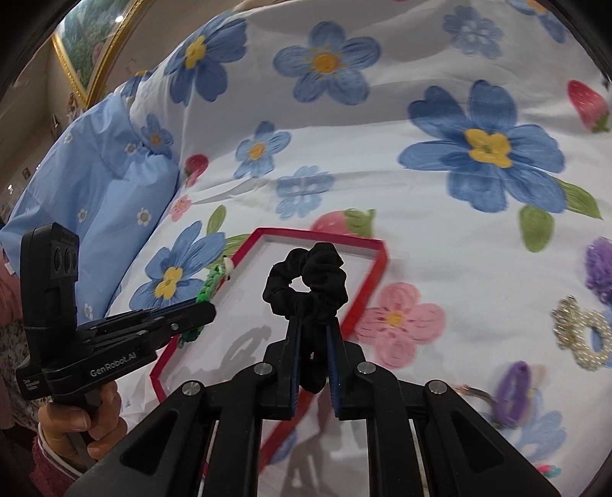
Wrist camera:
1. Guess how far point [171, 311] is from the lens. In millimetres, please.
156 millimetres.
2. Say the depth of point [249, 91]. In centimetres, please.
36.1 centimetres.
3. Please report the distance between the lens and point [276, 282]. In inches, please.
5.9 inches.
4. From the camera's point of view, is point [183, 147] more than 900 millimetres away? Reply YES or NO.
NO.
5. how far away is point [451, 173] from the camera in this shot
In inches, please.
10.1 inches.
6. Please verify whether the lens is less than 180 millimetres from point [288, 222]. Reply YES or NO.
NO.
